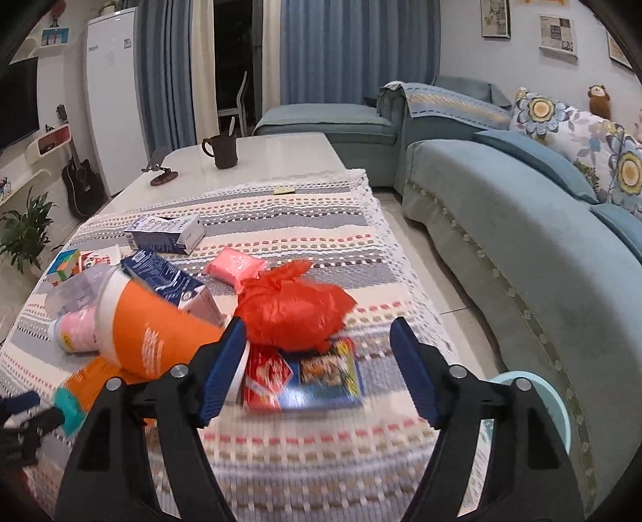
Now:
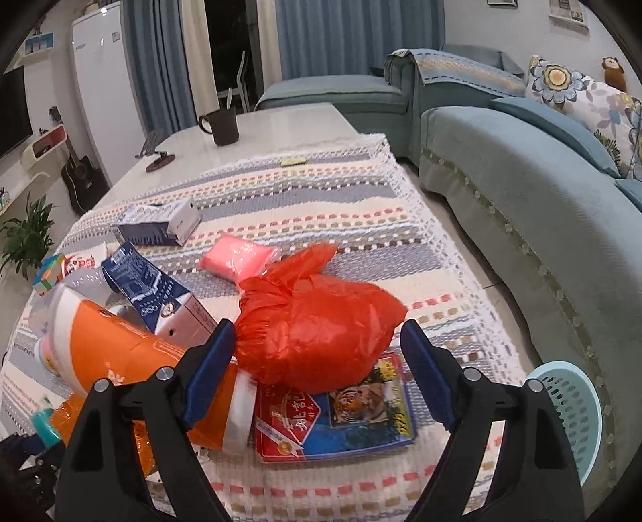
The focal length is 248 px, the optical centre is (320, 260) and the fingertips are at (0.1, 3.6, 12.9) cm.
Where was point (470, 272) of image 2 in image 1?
[421, 286]
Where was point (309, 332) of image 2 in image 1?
[287, 316]
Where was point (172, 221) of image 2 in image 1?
[183, 233]
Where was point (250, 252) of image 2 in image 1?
[247, 263]
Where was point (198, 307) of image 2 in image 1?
[209, 297]
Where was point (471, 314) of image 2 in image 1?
[416, 317]
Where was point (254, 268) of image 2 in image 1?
[250, 273]
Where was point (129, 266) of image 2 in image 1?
[149, 265]
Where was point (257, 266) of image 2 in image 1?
[252, 272]
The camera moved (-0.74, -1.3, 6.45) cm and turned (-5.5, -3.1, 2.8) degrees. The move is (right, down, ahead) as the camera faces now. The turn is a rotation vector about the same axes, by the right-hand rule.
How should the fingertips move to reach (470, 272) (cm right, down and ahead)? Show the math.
In image 1: (421, 286)
Lens distortion: too large to triangulate
Depth by eye ~ 20.0 cm
Right of the camera ~ 13.9 cm
Down from the camera ~ 1.1 cm
Offset = (right, down, depth) - fingertips = (13.9, 1.1, 20.0) - (0.1, 3.6, 12.9) = (13.8, -2.5, 7.1) cm
Between the fingers? no
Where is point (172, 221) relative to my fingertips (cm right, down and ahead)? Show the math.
In image 1: (183, 233)
Lens distortion: too large to triangulate
Depth by eye ~ 23.6 cm
Right of the camera ~ -16.4 cm
Down from the camera ~ -4.3 cm
Offset = (right, down, depth) - fingertips = (-16.4, -4.3, 23.6) - (0.1, 3.6, 12.9) = (-16.5, -7.9, 10.7) cm
Between the fingers? no
